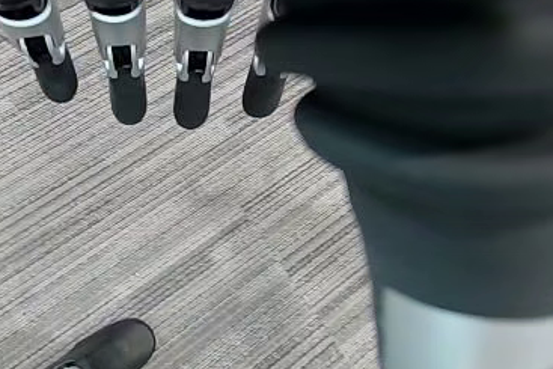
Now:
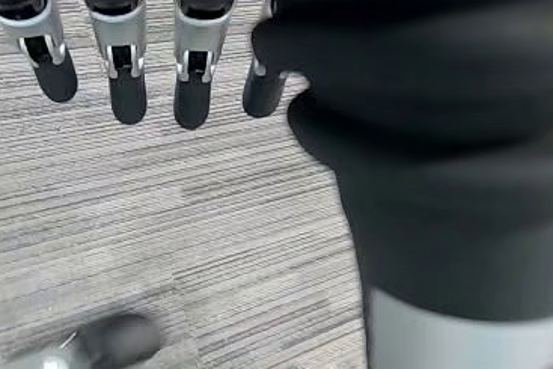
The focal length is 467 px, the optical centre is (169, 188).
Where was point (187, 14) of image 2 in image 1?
on the gripper
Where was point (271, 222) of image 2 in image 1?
hidden
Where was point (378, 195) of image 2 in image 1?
on the gripper
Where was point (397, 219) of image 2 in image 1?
on the gripper
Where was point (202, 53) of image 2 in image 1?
on the gripper
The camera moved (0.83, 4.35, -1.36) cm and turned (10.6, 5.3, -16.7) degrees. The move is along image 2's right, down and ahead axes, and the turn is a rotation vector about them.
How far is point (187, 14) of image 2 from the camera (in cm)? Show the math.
In image 1: it moves with the camera, so can't triangulate
Estimated depth ≈ 14.1 cm
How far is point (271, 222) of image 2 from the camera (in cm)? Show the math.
In image 1: hidden, so can't triangulate
Estimated depth ≈ 71.2 cm
